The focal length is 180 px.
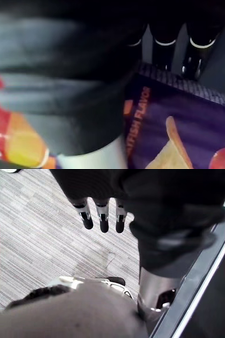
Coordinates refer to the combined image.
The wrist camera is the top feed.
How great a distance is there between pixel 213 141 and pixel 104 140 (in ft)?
0.185

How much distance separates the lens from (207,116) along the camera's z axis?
83mm

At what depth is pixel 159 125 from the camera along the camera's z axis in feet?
0.265

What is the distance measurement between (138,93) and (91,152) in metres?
0.035

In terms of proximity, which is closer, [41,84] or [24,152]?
[41,84]

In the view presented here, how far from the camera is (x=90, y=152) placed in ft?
0.203

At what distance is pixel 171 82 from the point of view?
0.291ft

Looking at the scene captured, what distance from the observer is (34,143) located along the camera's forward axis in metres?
0.083

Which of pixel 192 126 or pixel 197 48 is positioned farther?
pixel 197 48

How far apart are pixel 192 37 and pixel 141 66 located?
0.131 feet

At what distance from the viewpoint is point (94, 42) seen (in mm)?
51

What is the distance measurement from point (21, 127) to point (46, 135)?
0.028 metres

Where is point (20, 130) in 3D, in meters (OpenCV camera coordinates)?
(-0.041, 0.021, 0.083)

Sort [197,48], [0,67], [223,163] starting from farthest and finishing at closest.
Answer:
[197,48]
[223,163]
[0,67]

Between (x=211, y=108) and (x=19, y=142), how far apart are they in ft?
0.311

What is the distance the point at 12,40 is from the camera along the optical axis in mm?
49

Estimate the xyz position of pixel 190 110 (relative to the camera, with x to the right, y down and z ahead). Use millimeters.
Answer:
(38, 13, 83)

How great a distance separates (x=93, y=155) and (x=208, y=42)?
9.5 cm

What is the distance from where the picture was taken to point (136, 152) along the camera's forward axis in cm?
8.1

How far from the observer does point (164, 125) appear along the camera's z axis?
81mm

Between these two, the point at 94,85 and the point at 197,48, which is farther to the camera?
the point at 197,48

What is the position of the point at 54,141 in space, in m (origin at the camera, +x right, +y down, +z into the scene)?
(-0.020, 0.020, 0.061)

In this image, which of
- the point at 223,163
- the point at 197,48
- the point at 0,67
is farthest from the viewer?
the point at 197,48
